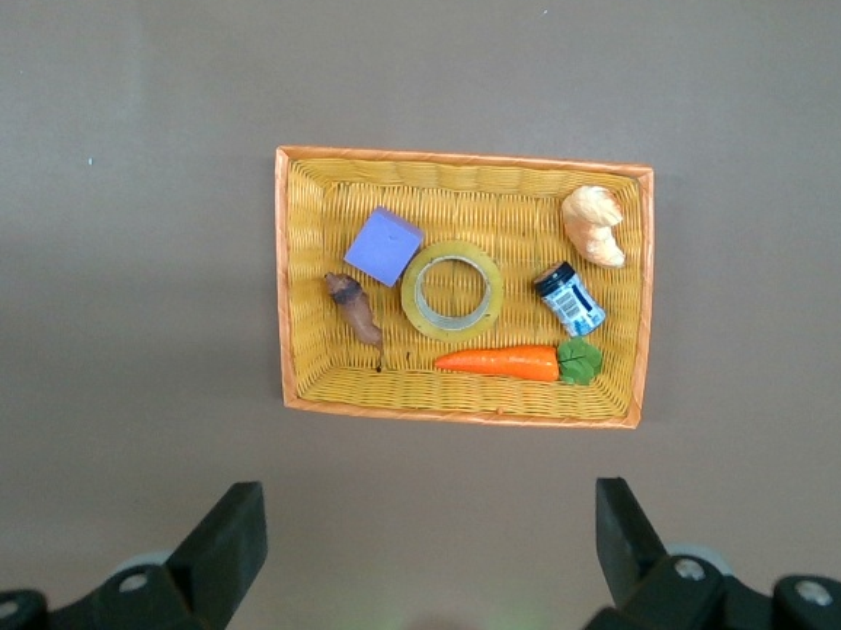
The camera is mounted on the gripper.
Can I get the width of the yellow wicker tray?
roughly 39.6 cm

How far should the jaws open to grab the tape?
roughly 11.0 cm

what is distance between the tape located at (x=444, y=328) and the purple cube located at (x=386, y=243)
roughly 11.7 cm

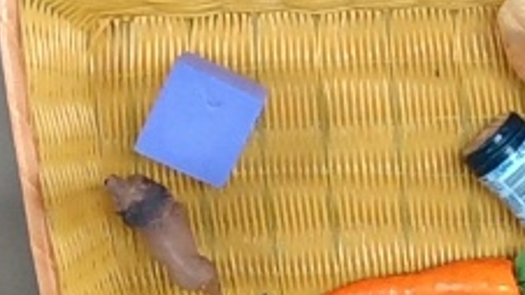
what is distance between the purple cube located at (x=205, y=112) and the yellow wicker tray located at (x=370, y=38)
roughly 12.5 cm

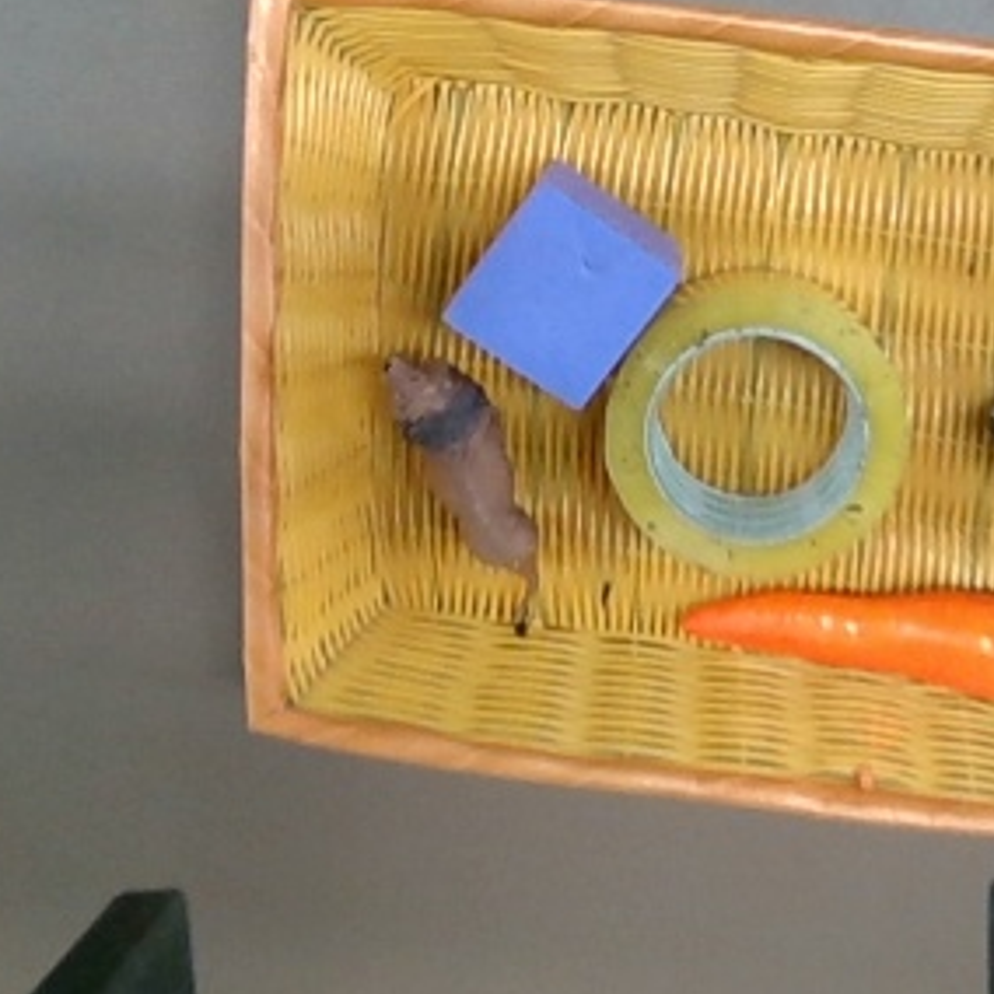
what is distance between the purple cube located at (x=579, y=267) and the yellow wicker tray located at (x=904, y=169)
roughly 13.8 cm

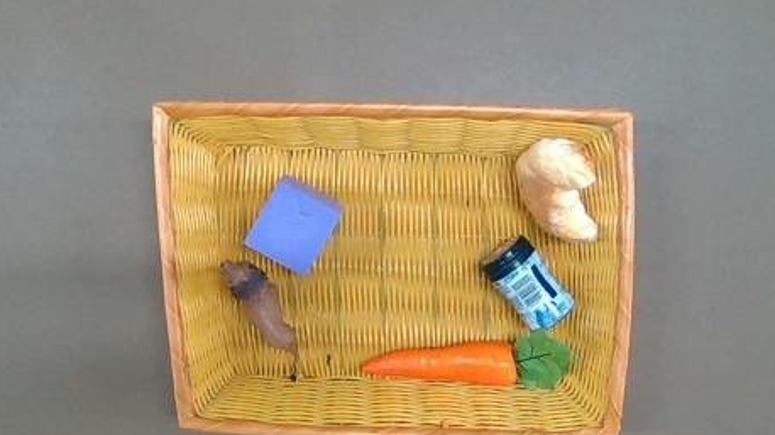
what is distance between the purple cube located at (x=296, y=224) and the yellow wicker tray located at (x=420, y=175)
roughly 12.8 cm

